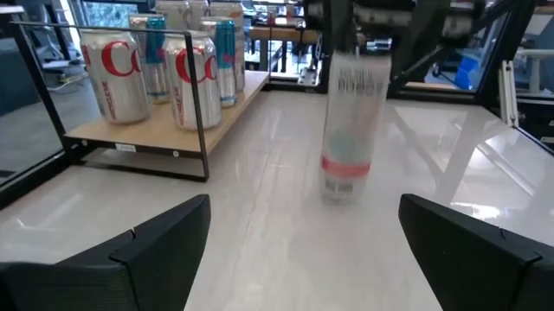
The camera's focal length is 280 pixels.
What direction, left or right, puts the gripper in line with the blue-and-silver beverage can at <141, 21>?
left

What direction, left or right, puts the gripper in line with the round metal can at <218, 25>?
left

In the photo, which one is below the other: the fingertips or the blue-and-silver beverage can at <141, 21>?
the fingertips

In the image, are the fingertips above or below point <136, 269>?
above

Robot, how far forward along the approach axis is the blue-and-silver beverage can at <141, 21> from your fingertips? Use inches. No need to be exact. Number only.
14

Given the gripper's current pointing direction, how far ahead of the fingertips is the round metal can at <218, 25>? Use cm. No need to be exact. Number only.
35

